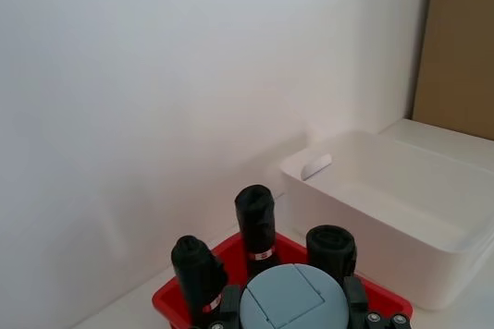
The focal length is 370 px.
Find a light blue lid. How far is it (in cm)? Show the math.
Position in the image: (293, 310)
Edges: (242, 322), (347, 312)
Size in the image = √((347 − 242)² + (322 − 312)²) = 105 px
Actual size ≈ 4.8 cm
Distance = focal length × actual size ÷ size in the image = 370 × 4.8 ÷ 105 = 16.9 cm
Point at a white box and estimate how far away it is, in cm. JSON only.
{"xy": [426, 213], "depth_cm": 60.4}
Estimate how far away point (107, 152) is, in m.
0.423
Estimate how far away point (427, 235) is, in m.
0.572
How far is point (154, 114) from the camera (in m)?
0.451
